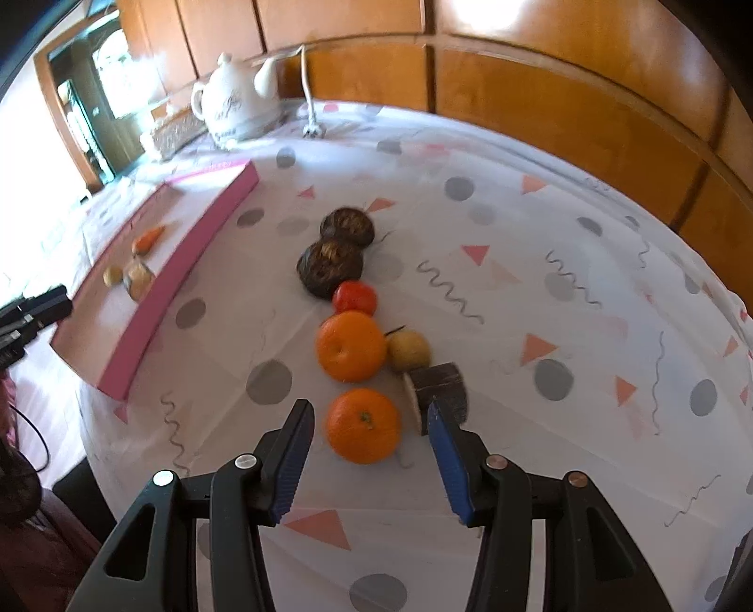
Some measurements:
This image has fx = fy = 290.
Scanning the photo from top to bottom, do you reach the dark wrinkled fruit at (330,262) after the dark brown cylindrical chunk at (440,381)? Return JSON. Answer: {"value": "no"}
In a top-to-bottom list of what's in the photo, would the dark wrinkled fruit at (330,262) be placed after the dark brown cylindrical chunk? Return JSON. Answer: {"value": "no"}
